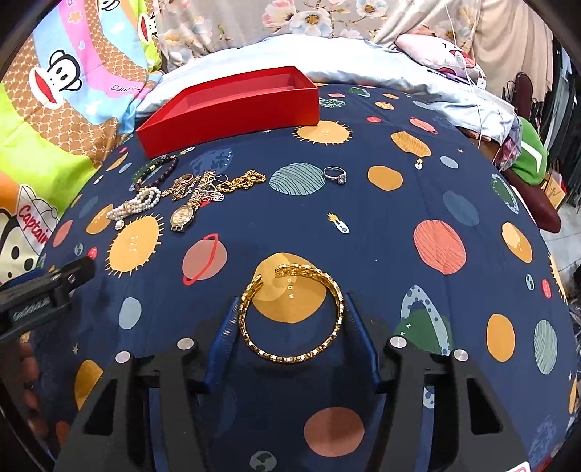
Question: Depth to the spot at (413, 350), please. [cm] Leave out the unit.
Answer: 6.6

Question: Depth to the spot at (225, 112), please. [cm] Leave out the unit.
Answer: 22.8

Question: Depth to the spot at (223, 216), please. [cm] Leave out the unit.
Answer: 17.5

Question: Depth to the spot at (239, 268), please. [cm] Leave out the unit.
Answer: 14.5

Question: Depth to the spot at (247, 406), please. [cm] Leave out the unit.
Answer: 9.4

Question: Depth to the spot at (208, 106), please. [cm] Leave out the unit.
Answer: 21.6

